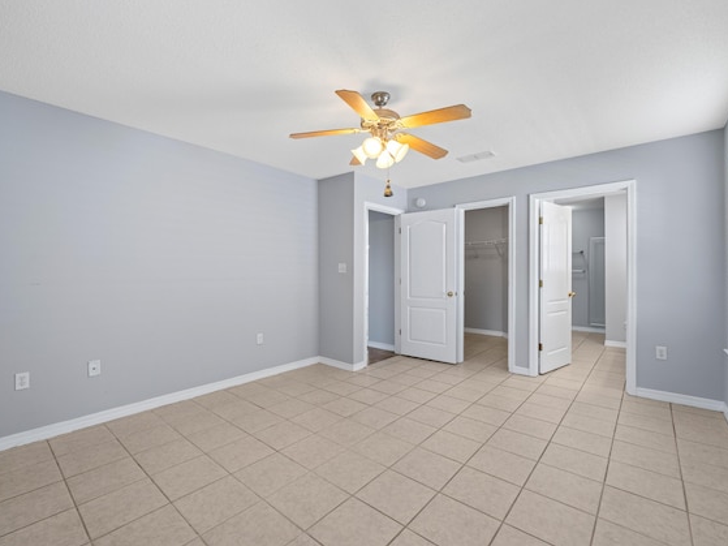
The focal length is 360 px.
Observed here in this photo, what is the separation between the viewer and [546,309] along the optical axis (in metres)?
4.09

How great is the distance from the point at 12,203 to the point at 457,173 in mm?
4135

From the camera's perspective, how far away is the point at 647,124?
2.91 meters

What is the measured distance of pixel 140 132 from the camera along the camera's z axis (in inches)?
120

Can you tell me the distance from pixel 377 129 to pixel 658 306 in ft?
10.1

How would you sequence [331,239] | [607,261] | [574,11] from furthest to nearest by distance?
[607,261]
[331,239]
[574,11]

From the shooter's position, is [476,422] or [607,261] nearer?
[476,422]

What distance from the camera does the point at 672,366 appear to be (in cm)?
324

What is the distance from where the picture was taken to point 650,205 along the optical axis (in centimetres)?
332

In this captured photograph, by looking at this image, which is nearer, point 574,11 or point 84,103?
point 574,11

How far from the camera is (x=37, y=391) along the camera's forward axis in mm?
2524

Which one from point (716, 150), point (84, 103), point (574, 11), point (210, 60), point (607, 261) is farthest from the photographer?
point (607, 261)

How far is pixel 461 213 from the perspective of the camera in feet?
14.9

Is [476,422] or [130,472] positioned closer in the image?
[130,472]

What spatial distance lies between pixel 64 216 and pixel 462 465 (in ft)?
10.9

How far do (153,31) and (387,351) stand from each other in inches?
178

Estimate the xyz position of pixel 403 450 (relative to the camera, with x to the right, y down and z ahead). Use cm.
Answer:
(26, 120, 241)

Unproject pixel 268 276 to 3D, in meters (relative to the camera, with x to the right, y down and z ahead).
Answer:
(-1.10, 0.04, 4.08)

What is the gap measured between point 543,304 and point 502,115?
7.47ft

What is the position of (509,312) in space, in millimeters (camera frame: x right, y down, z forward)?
(1725, 462, 4222)

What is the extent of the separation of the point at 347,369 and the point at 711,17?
13.0 feet

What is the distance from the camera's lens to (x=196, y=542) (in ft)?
5.22

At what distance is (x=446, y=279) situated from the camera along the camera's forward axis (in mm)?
4584
